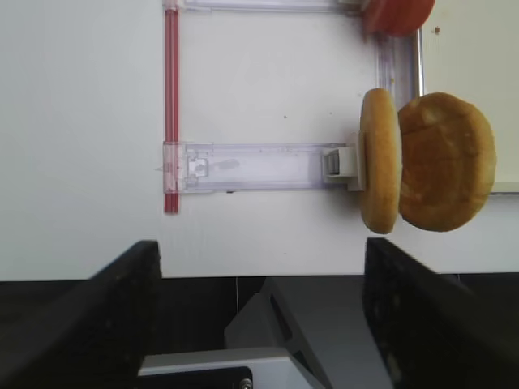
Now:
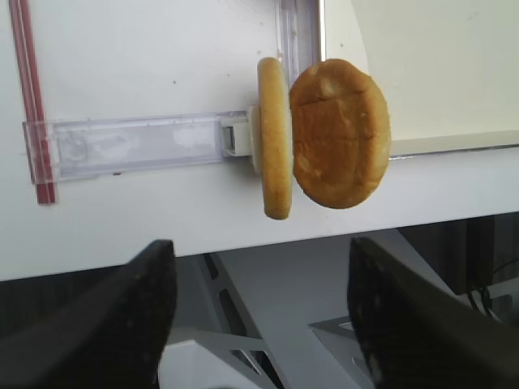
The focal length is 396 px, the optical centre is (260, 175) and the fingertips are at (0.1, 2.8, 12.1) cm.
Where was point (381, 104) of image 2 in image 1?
[485, 126]
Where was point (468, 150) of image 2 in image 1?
out of view
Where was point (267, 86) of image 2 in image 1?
[377, 105]
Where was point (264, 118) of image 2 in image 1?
[375, 131]
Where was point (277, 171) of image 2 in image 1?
[387, 176]
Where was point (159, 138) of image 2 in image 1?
[268, 163]
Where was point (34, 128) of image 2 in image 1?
[170, 147]
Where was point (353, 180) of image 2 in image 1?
[458, 197]
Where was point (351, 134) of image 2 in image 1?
[455, 154]
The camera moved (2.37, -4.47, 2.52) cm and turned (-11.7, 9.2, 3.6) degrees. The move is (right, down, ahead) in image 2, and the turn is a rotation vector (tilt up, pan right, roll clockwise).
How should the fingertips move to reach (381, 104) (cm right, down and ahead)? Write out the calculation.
Same point in image 1: (485, 126)
Lens distortion: small
Corrected for the turn = (485, 126) rotated by (11.7, -9.2, -3.6) degrees = (410, 35)
Parallax in y = 35 - 104 = -69 px
Pixels from centre = 35 - 175 = -140 px
Depth = (focal length * move down - pixels from centre * move ahead) / parallax = (396 * (-4.47) - (-140) * 2.52) / (-69) = (-1770.12 - (-352.8)) / (-69) = -1417.32 / (-69) = 20.5 cm
Right of the camera = (x - centre x) * depth / focal length = (381 - 260) * 20.5 / 396 = 6.3 cm
Down from the camera = (y - centre y) * depth / focal length = (104 - 175) * 20.5 / 396 = -3.7 cm
Offset = (right, down, depth) - fingertips = (6.3, -3.7, 20.5) - (0.1, 2.8, 12.1) = (6.2, -6.5, 8.4) cm
Would closing now pinch that exact spot? no
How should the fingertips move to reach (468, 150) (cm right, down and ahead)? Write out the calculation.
Same point in image 1: out of view, so can't triangulate
Estimated depth ≈ 30.1 cm
Right of the camera ≈ 15.6 cm
Down from the camera ≈ -1.9 cm
Offset = (right, down, depth) - fingertips = (15.6, -1.9, 30.1) - (0.1, 2.8, 12.1) = (15.5, -4.7, 18.0) cm
Would closing now pinch that exact spot? no
